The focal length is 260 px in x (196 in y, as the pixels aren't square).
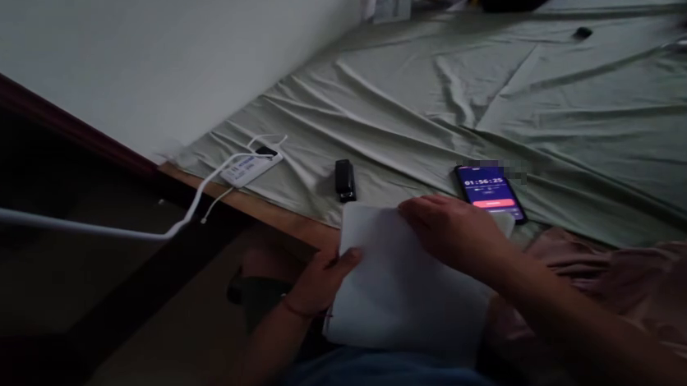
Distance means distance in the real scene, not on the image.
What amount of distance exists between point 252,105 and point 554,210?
2.859 ft

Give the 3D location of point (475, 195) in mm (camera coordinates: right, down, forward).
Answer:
(236, 7, 461)

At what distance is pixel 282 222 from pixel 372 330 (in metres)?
0.288

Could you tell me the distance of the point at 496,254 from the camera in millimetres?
226

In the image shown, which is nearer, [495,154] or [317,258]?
[317,258]

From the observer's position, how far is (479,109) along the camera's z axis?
0.606m

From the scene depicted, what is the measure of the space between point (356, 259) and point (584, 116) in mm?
607

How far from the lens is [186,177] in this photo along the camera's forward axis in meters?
0.678

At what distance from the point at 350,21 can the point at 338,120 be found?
2.706 ft

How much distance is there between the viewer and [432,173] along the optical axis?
0.514 metres

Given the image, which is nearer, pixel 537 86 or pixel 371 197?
pixel 371 197

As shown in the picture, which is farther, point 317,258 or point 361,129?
point 361,129

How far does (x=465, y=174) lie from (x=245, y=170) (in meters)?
0.471

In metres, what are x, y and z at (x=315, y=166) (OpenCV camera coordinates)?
(-0.063, -0.080, 0.588)

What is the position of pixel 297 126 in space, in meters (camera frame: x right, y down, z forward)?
(-0.123, -0.233, 0.700)

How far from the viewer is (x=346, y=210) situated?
0.313 m

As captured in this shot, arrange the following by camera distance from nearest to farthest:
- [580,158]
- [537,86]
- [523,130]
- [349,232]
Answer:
[349,232] → [580,158] → [523,130] → [537,86]

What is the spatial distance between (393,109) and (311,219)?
427 mm

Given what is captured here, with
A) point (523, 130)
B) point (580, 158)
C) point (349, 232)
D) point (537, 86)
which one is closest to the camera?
point (349, 232)

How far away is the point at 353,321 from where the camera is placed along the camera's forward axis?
36.9 centimetres

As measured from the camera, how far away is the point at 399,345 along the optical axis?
372 mm

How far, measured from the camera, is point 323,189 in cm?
53.9

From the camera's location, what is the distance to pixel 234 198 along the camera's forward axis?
23.21 inches
